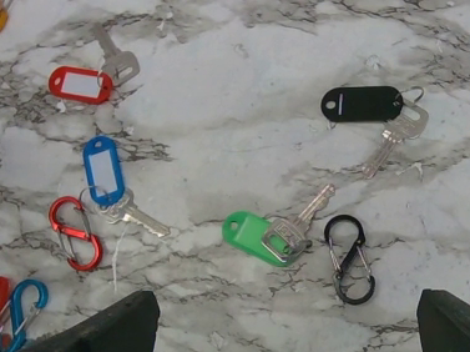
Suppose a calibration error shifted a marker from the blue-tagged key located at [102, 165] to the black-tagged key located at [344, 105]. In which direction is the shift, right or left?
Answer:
Right.
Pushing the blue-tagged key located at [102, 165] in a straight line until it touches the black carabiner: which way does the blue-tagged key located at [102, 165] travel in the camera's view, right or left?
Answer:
Right.
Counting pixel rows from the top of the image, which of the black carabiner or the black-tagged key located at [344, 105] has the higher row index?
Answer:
The black carabiner.
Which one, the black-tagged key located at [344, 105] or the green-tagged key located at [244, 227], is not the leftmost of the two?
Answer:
The black-tagged key.
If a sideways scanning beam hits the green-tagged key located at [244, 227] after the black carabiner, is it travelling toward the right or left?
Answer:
Left.
